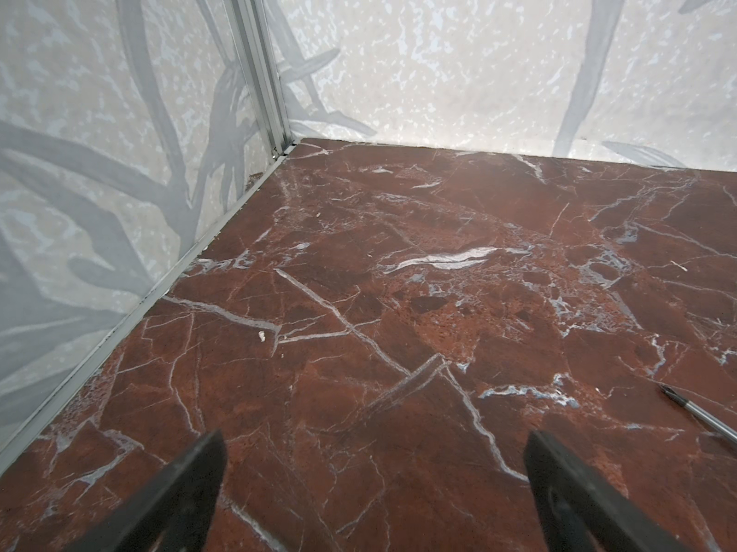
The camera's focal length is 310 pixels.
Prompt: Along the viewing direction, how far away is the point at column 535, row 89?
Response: The distance from the camera to the point at column 535, row 89 is 0.35 m.

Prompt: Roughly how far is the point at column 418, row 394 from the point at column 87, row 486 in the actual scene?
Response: Going straight from the point at column 418, row 394 to the point at column 87, row 486 covers 0.18 m.

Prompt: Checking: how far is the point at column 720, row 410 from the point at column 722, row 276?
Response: The 3D distance between the point at column 720, row 410 and the point at column 722, row 276 comes to 0.12 m.

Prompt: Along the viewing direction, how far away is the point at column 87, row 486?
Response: The image puts the point at column 87, row 486 at a depth of 0.17 m.

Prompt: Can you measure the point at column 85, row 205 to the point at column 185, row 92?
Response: The point at column 85, row 205 and the point at column 185, row 92 sit about 0.15 m from each other.

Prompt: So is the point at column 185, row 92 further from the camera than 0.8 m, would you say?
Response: no

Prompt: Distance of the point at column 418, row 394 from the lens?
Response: The point at column 418, row 394 sits 0.19 m from the camera.

